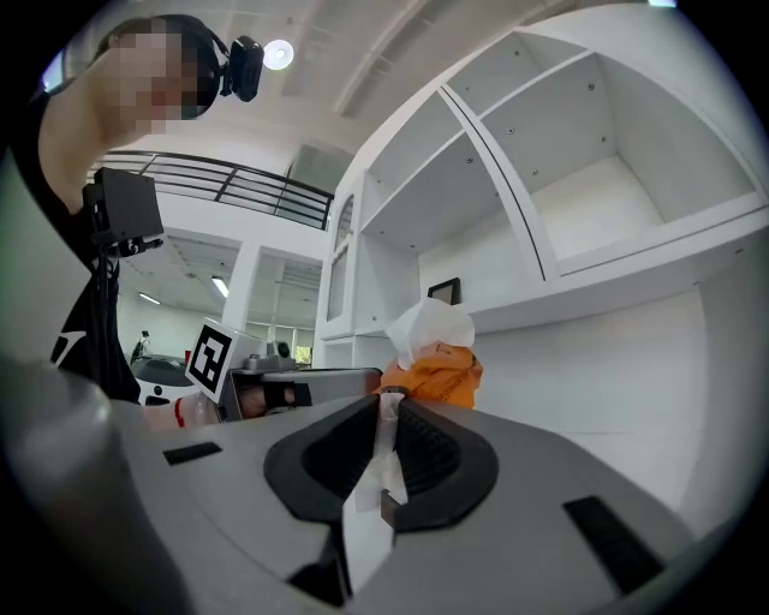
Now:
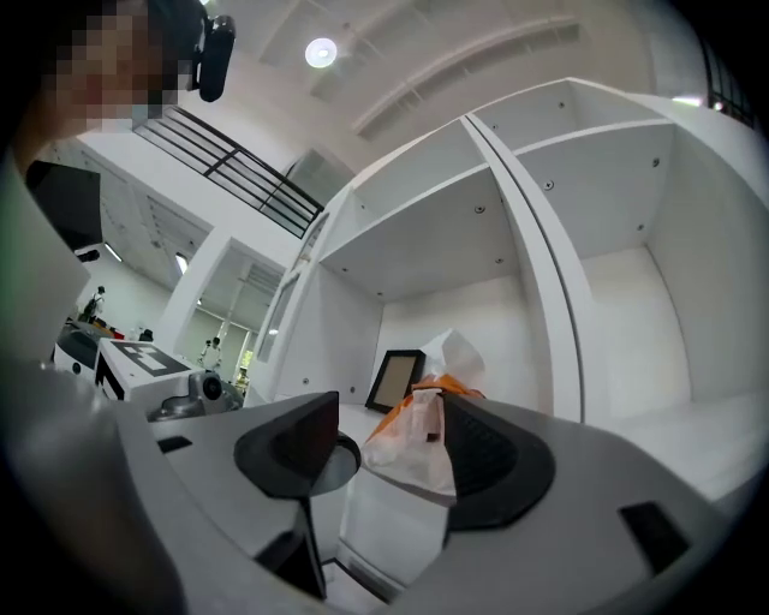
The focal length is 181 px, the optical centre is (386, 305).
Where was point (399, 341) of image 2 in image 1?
[437, 279]
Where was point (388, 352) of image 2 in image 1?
[430, 289]
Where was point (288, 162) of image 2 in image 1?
[286, 164]
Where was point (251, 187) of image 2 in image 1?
[260, 197]
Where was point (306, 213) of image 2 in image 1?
[318, 204]
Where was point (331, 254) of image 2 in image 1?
[368, 222]
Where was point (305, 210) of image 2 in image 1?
[316, 202]
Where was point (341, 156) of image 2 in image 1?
[333, 141]
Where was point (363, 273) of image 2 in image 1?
[396, 232]
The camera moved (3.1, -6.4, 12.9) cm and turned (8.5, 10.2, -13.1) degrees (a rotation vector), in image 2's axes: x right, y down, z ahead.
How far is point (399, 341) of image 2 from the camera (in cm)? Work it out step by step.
Same point in image 1: (437, 279)
Lens distortion: small
Corrected for the turn = (437, 279) rotated by (-8.5, -10.2, 13.1) degrees = (405, 314)
Disparity in y = 314 - 341 = -27 px
Pixels from centre = 314 - 305 = 9 px
Depth = (focal length * move down - pixels from centre * move ahead) / disparity = (181 * (-6.4) - 9 * 12.9) / (-27) = (-1158.4 - 116.1) / (-27) = -1274.5 / (-27) = 47.2 cm
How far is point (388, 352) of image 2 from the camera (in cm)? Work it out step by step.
Same point in image 1: (430, 289)
Lens distortion: small
Corrected for the turn = (430, 289) rotated by (-8.5, -10.2, 13.1) degrees = (397, 322)
Disparity in y = 322 - 352 = -30 px
Pixels from centre = 322 - 305 = 17 px
Depth = (focal length * move down - pixels from centre * move ahead) / disparity = (181 * (-6.4) - 17 * 12.9) / (-30) = (-1158.4 - 219.3) / (-30) = -1377.7 / (-30) = 45.9 cm
